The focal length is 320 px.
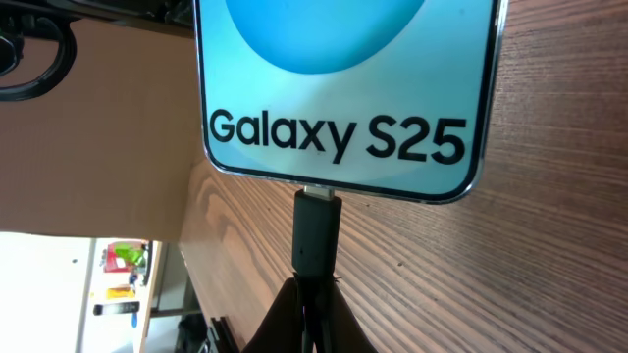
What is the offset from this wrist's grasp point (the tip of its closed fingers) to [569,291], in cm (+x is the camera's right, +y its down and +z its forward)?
(10.1, 1.0, 2.8)

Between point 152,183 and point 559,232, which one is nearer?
point 559,232

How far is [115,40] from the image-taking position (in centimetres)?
56.7

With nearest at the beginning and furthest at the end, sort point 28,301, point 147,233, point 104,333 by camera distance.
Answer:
point 147,233
point 28,301
point 104,333

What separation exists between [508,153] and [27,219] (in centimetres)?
77.2

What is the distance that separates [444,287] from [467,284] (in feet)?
0.04

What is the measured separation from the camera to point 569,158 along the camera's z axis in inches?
5.04

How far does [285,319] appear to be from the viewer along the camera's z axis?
67 millimetres

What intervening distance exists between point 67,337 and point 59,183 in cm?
184.4

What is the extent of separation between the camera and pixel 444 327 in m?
0.16

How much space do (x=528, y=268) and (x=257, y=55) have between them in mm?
140

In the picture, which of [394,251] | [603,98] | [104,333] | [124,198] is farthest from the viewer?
[104,333]

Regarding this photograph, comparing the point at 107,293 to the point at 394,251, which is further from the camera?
the point at 107,293

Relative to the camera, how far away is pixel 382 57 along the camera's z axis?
63 mm

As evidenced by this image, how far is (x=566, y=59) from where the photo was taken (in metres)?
0.13

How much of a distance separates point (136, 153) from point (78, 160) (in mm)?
99

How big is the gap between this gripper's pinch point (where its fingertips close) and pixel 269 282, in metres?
0.26

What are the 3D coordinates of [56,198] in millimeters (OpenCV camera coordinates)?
(-487, 44, 602)

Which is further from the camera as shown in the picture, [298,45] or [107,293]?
[107,293]

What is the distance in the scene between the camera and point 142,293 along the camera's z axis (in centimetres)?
182.2

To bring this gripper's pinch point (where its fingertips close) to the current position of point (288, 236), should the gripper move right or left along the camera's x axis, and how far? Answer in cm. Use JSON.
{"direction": "left", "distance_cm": 2.1}

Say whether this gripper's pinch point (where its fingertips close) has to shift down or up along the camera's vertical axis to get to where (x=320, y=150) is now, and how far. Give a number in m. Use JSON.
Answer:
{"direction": "up", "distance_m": 0.041}

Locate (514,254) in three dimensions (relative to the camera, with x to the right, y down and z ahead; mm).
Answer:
(91, 35, 140)

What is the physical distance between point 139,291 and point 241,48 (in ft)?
7.13

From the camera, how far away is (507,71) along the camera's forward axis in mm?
154

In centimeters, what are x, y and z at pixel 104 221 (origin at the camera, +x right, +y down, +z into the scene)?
(-42.9, 9.5, 65.6)

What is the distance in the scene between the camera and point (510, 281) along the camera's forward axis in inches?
5.53
